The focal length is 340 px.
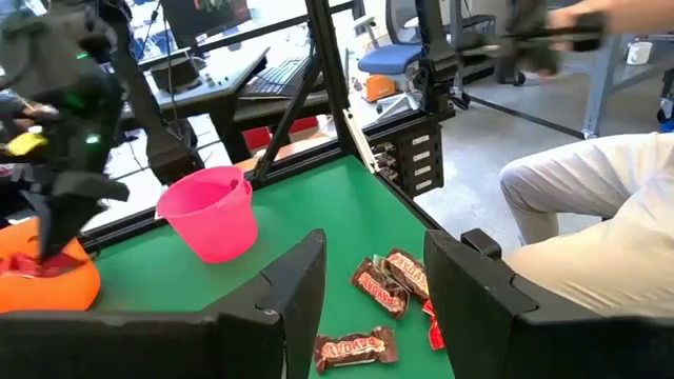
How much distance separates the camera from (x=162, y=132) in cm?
63.8

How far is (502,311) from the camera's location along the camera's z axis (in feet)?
0.197

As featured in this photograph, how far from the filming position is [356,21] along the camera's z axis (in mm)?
2931

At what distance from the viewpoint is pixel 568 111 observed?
2.347 metres

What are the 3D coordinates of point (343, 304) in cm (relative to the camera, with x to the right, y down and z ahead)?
(0.5, 14.7, 44.8)

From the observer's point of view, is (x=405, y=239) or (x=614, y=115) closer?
(x=405, y=239)

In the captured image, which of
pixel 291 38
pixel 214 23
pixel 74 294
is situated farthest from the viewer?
pixel 291 38

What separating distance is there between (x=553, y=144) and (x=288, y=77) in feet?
5.884

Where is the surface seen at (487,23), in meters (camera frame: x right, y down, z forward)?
(1.239, -1.431, 2.852)

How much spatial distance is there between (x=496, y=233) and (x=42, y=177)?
1.649 m

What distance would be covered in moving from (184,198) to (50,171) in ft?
0.840

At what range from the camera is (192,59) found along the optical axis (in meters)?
1.228

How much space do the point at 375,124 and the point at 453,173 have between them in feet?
4.574

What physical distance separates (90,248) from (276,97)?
2.029ft

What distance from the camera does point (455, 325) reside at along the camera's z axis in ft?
0.268

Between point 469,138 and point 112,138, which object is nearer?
point 112,138

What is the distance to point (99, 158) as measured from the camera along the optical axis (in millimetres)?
363

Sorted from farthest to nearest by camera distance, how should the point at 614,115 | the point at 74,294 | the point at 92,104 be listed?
the point at 614,115 > the point at 74,294 > the point at 92,104

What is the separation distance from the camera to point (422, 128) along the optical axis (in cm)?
82.0

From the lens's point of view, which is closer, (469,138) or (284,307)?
(284,307)

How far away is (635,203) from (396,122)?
19.54 inches

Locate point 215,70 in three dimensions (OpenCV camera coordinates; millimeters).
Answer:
(-454, -448, 1234)

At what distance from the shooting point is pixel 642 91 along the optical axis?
7.298ft
